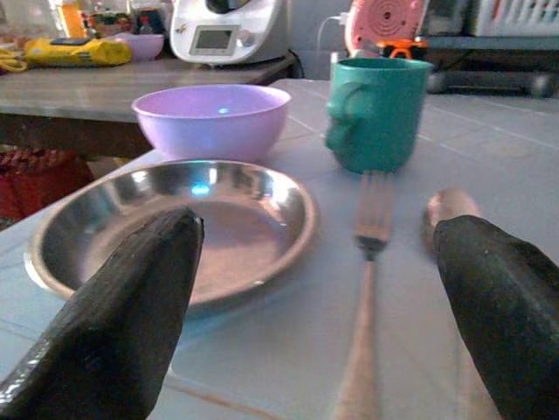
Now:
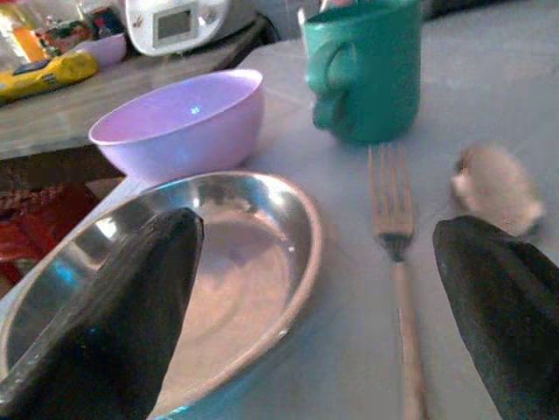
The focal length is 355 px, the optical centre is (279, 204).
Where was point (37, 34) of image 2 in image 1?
[82, 15]
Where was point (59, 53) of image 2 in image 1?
[99, 37]
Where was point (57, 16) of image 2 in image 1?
[107, 4]
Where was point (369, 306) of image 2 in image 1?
[339, 286]
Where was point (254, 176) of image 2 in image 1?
[269, 171]
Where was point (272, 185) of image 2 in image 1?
[283, 182]
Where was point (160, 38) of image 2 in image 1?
[197, 47]
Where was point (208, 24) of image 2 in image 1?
[244, 47]
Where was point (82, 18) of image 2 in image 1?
[129, 12]
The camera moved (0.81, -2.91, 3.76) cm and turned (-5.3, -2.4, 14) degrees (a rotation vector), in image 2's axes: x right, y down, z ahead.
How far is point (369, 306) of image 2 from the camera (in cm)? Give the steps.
In image 1: (339, 286)
Lens distortion: small
With the camera's turn undone = (339, 286) rotated by (5.3, 2.4, -14) degrees = (367, 234)
Disparity in y = 234 - 306 = -72 px
Pixels from centre = 234 - 204 = 30 px
Depth = (focal length * move down - pixels from centre * move ahead) / disparity = (355 * (-2.91) - 30 * 3.76) / (-72) = (-1033.05 - 112.8) / (-72) = -1145.85 / (-72) = 15.9 cm
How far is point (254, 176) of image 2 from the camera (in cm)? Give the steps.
In image 1: (269, 171)
Lens distortion: small
With the camera's turn undone = (269, 171) rotated by (5.3, 2.4, -14) degrees = (272, 140)
Disparity in y = 140 - 176 = -36 px
Pixels from centre = 140 - 204 = -64 px
Depth = (focal length * move down - pixels from centre * move ahead) / disparity = (355 * (-2.91) - (-64) * 3.76) / (-36) = (-1033.05 - (-240.64)) / (-36) = -792.41 / (-36) = 22.0 cm
